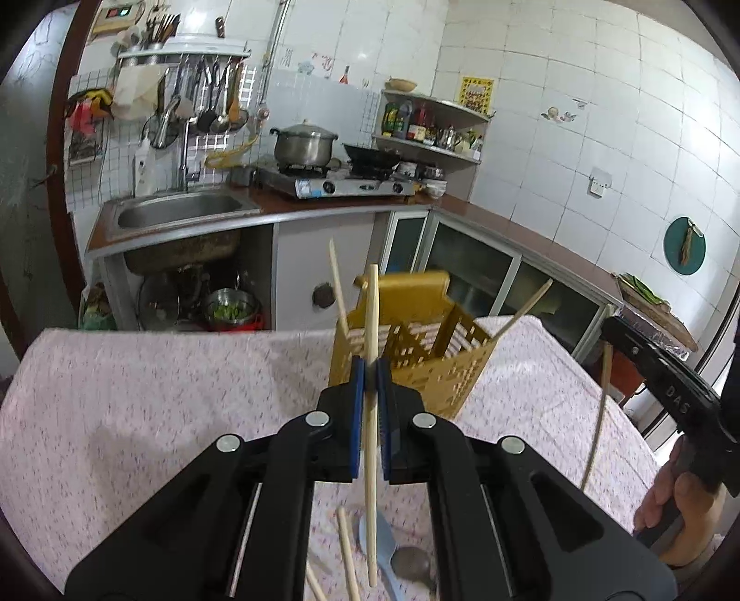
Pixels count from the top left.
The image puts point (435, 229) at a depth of 150.8 centimeters.
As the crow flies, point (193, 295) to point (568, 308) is 169.1 centimeters.
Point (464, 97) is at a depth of 163.3 centimeters.
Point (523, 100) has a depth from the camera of 135.9 centimeters.
